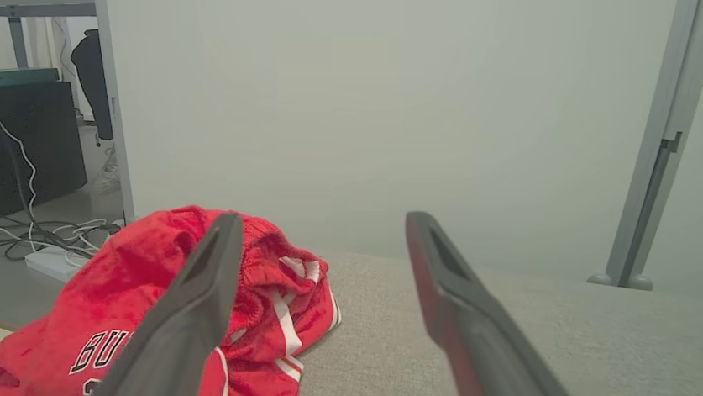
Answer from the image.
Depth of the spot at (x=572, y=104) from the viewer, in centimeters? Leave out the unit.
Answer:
66.9
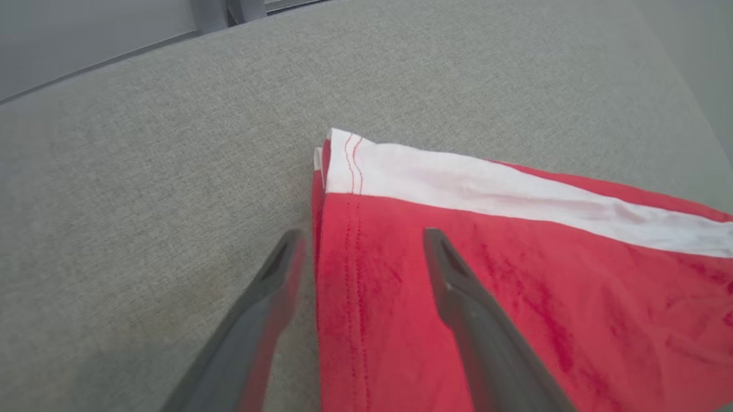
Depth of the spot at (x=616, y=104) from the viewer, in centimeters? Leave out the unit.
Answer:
31.2
